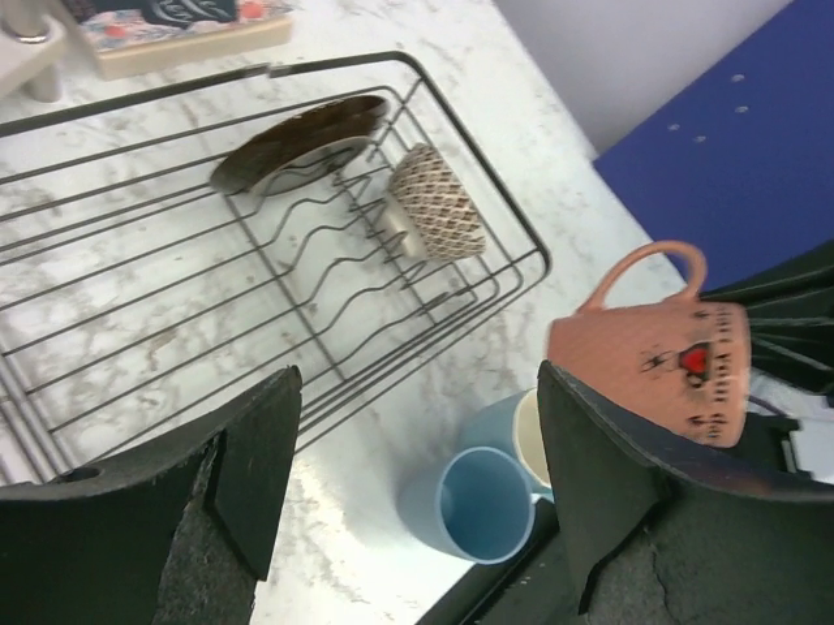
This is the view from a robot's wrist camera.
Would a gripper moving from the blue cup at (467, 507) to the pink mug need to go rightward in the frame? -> yes
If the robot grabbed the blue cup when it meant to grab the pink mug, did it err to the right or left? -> left
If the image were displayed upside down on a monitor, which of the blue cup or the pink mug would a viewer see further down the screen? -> the pink mug
